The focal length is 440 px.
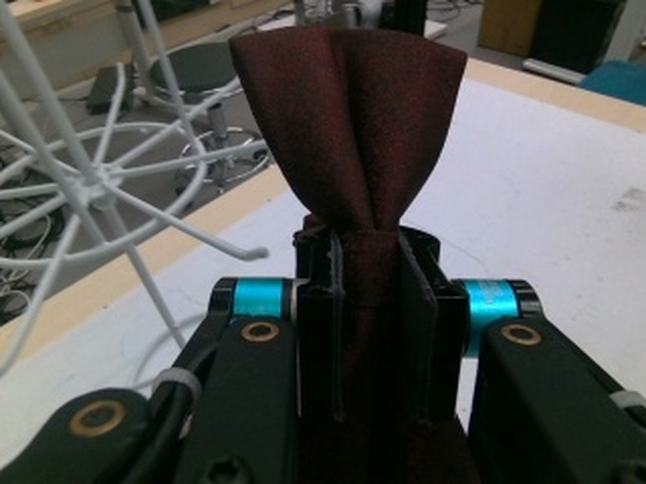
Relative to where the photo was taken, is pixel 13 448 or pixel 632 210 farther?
pixel 632 210

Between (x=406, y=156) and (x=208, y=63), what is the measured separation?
50.64 inches

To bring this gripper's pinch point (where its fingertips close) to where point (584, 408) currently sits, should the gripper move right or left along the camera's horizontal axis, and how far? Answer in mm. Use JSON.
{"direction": "right", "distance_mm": 23}

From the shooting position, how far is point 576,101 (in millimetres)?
629

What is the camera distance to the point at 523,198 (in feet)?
1.560

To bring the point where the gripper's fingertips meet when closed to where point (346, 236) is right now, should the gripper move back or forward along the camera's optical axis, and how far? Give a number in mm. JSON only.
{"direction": "back", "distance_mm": 18}

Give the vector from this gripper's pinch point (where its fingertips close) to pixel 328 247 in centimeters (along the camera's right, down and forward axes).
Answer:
(-0.8, -0.6, -2.2)

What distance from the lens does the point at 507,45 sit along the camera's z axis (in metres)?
2.280

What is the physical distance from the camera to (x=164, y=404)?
0.059 meters

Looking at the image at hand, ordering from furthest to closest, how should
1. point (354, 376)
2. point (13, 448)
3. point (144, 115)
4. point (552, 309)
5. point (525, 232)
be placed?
point (144, 115) > point (525, 232) > point (552, 309) > point (13, 448) > point (354, 376)

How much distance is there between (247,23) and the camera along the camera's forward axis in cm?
273.5

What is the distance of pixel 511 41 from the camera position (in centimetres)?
226.0

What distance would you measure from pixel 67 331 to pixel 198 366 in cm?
39.0

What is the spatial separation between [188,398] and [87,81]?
264.9 cm

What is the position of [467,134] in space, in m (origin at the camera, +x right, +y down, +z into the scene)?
(0.188, -0.141, 0.571)

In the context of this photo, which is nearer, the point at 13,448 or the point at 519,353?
the point at 519,353

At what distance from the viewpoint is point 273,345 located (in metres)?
0.065

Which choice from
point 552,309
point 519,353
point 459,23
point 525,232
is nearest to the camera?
point 519,353

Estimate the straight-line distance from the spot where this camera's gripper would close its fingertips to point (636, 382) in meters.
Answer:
0.320

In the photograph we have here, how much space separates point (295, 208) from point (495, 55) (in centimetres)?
227.2

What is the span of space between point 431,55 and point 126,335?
1.189 ft

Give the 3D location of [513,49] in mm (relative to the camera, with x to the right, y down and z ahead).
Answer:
(990, -1002, 2267)

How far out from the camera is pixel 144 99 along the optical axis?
6.749 ft

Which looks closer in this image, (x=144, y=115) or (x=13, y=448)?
(x=13, y=448)

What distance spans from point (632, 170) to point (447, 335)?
0.549 meters

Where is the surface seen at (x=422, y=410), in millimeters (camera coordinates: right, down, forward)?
(18, 30, 79)

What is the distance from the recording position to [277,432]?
0.050 metres
